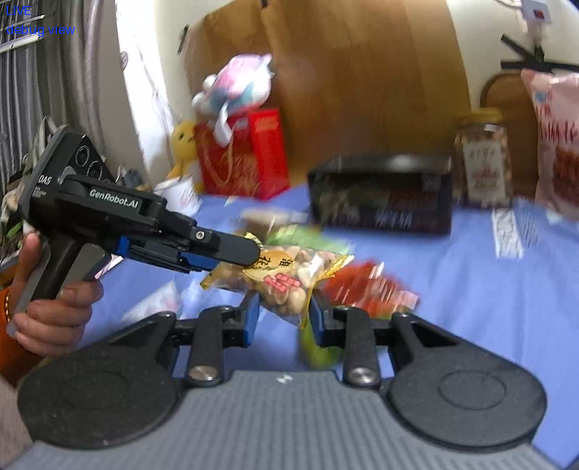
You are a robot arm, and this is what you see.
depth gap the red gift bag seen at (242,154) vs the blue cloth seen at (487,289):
0.377 m
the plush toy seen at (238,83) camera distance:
0.482 m
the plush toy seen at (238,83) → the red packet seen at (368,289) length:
0.467 m
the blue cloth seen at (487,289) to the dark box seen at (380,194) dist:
0.181 m
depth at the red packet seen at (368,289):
0.217 m
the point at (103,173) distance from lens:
0.209 m
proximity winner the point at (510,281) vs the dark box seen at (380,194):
the point at (510,281)
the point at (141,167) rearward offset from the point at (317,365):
0.651 m
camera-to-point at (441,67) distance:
0.354 m
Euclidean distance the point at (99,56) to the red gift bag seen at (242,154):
0.859 m
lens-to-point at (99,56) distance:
0.721 m
